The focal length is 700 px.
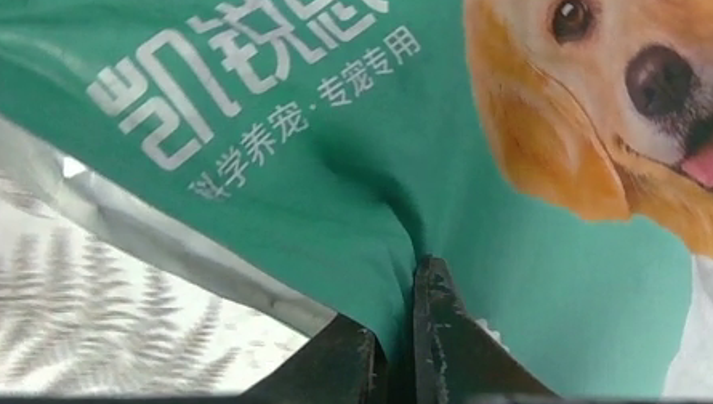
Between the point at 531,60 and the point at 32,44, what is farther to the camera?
the point at 531,60

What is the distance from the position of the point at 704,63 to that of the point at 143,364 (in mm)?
310

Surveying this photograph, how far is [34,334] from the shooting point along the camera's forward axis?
1.220 ft

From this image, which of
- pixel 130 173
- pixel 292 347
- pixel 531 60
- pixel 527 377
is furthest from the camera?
pixel 292 347

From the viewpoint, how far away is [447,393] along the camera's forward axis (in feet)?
0.252

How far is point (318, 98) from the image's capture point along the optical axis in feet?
0.430

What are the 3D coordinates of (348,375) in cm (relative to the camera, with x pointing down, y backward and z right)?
(2.1, -8.4, -0.1)

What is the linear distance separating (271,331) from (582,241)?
0.814ft

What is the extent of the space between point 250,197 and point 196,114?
1.7 cm

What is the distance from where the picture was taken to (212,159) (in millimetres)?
122

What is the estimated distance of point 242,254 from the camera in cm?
11.6

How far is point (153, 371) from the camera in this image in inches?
14.42

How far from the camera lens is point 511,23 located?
13.9 centimetres

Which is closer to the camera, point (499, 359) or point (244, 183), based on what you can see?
point (499, 359)

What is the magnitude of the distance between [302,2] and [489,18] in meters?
0.038

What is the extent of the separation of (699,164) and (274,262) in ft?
0.313

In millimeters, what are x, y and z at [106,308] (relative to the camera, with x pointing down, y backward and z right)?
(55, -370, -129)

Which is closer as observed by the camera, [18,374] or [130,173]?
[130,173]

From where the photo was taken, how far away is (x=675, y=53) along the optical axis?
0.145m

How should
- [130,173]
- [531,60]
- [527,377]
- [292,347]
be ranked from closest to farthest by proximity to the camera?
[527,377] → [130,173] → [531,60] → [292,347]

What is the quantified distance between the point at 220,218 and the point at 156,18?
0.038 m

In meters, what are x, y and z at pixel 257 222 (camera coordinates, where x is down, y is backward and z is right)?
(0.003, -0.121, -0.017)

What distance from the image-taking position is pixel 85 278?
0.372 metres
